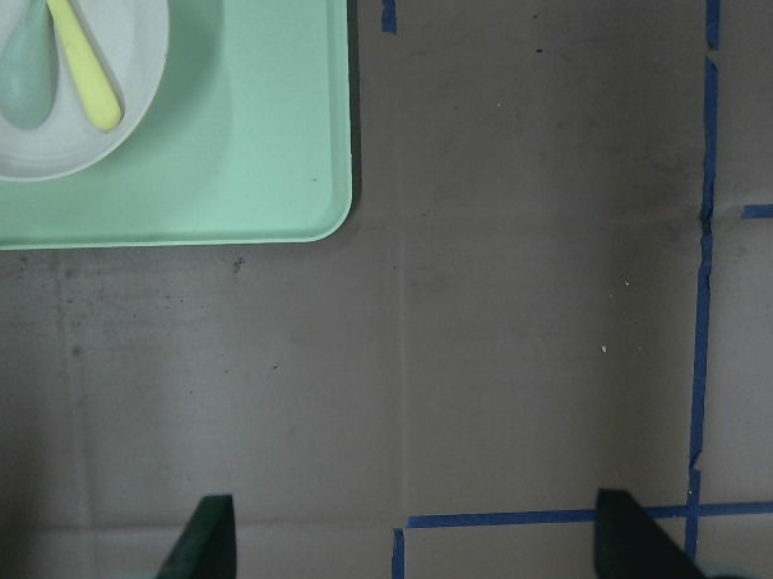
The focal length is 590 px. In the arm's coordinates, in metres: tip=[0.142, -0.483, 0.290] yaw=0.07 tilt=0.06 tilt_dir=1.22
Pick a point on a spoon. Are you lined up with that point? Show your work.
Spoon: pixel (28, 64)
Going straight down, the gripper lands at: (375, 347)
Error right in the picture ≈ -0.242 m
Error up in the picture ≈ 0.212 m
Picture right, in the arm's axes = (cos(yaw), sin(yaw)) = (cos(0.07), sin(0.07)) = (0.998, 0.070)
Picture up, in the arm's axes = (-sin(yaw), cos(yaw)) = (-0.070, 0.998)
Move = error right × picture right + error up × picture up = -0.242 × (0.998, 0.070) + 0.212 × (-0.070, 0.998) = (-0.256, 0.195) m
Target = tip + move = (0.142, -0.483) + (-0.256, 0.195) = (-0.114, -0.288) m
Length of the move = √((-0.256)² + 0.195²) = 0.322 m
Lined up (within 0.02 m)? 0.322 ≥ 0.02, so no
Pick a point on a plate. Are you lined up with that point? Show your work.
Plate: pixel (125, 19)
Going straight down, the gripper lands at: (375, 347)
Error right in the picture ≈ -0.172 m
Error up in the picture ≈ 0.242 m
Picture right, in the arm's axes = (cos(yaw), sin(yaw)) = (cos(0.07), sin(0.07)) = (0.998, 0.070)
Picture up, in the arm's axes = (-sin(yaw), cos(yaw)) = (-0.070, 0.998)
Move = error right × picture right + error up × picture up = -0.172 × (0.998, 0.070) + 0.242 × (-0.070, 0.998) = (-0.189, 0.229) m
Target = tip + move = (0.142, -0.483) + (-0.189, 0.229) = (-0.047, -0.254) m
Length of the move = √((-0.189)² + 0.229²) = 0.297 m
Lined up (within 0.02 m)? 0.297 ≥ 0.02, so no
